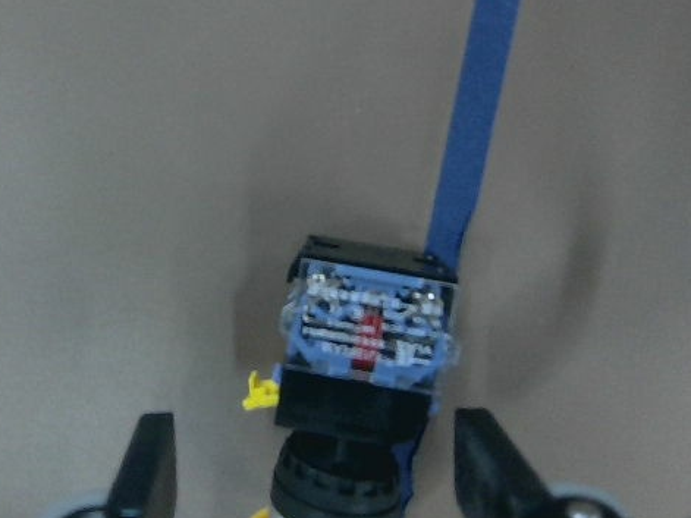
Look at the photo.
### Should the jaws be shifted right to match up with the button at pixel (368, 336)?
Yes.

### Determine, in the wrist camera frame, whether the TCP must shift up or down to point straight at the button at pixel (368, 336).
Up.

